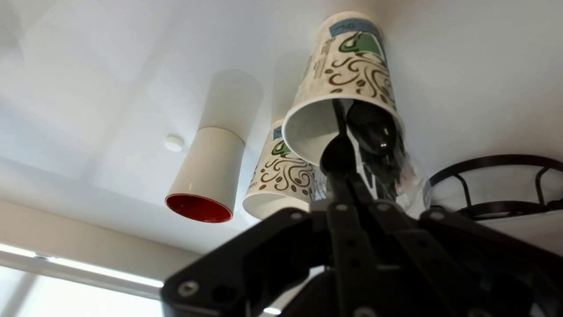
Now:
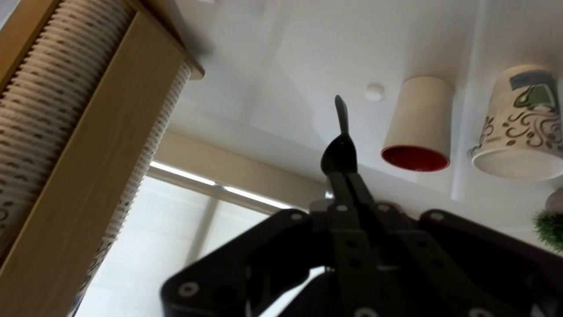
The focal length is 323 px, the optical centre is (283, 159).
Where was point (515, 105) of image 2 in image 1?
[272, 152]
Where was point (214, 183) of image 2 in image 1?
[35, 254]
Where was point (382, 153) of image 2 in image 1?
[167, 201]
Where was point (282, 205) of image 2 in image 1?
[120, 273]
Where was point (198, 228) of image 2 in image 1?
[1, 315]
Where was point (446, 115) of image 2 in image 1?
[228, 164]
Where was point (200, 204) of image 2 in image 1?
[9, 282]
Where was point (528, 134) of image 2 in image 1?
[277, 179]
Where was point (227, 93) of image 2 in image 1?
[25, 142]
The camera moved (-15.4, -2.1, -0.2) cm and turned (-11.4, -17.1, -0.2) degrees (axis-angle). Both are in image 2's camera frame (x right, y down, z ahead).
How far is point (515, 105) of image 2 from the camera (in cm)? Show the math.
Match in image 1: (272, 152)
Lens distortion: small
Without the rotation = (272, 152) rotated by (11.4, 17.1, 0.2) degrees = (372, 85)
Shift in x = 372 - 515 = -143 px
Pixels from centre = 372 - 283 = 89 px
Depth = (focal length * move right - pixels from centre * move ahead) / shift = (323 * (-15.4) - 89 * (-0.2)) / (-143) = (-4974.2 - (-17.8)) / (-143) = -4956.4 / (-143) = 34.7 cm
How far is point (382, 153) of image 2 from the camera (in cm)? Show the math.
Match in image 1: (167, 201)
Lens distortion: small
Without the rotation = (167, 201) rotated by (11.4, 17.1, 0.2) degrees = (269, 135)
Shift in x = 269 - 382 = -113 px
Pixels from centre = 269 - 283 = -14 px
Depth = (focal length * move right - pixels from centre * move ahead) / shift = (323 * (-15.4) - (-14) * (-0.2)) / (-113) = (-4974.2 - 2.8) / (-113) = -4977 / (-113) = 44.0 cm
